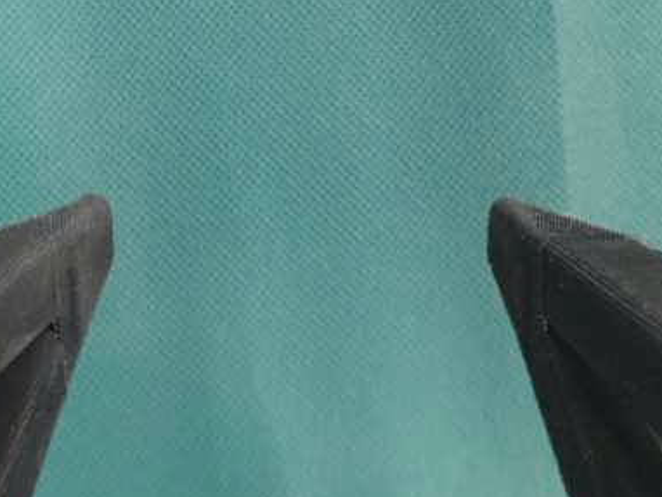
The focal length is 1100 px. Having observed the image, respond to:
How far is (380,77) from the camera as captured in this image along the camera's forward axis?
8.63 inches

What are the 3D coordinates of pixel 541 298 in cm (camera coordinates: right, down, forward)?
(2.7, 0.6, 14.6)

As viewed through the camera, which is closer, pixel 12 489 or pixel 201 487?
pixel 12 489

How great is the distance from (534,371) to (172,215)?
92 millimetres

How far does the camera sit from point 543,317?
14.7 centimetres

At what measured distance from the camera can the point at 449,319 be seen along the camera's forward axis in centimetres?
22.1

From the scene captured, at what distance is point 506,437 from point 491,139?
0.193ft

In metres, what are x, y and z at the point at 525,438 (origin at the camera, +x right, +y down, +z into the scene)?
(0.038, 0.037, 0.222)

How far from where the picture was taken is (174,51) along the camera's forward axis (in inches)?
8.53

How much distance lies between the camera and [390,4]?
21.9 cm

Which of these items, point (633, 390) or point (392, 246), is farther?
point (392, 246)

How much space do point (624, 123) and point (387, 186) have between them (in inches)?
1.93

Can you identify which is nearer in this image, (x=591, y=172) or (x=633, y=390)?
(x=633, y=390)

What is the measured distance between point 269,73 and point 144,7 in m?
0.03

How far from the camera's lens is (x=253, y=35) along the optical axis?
0.22 meters

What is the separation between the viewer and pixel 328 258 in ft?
0.72

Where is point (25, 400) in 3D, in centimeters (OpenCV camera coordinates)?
(-3.8, 1.9, 13.6)

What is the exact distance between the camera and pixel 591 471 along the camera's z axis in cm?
13.3

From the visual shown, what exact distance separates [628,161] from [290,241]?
0.227 ft

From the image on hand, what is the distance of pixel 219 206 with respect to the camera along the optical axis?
21.8cm
